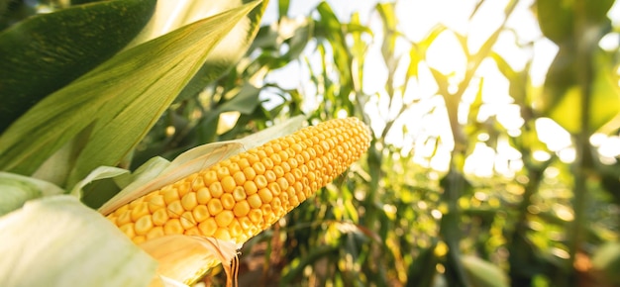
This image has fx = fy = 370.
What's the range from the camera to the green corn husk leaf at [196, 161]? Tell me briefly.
Close to 21.1 centimetres.

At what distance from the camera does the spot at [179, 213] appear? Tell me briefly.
Close to 19.0 centimetres.

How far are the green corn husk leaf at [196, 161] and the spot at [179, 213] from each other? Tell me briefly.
It comes to 3.3 centimetres.

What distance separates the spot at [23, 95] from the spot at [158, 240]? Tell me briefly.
11.3 centimetres

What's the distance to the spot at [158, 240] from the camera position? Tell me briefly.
18.1 centimetres or so.

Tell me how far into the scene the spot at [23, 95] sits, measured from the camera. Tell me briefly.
Estimated at 20.3 centimetres.

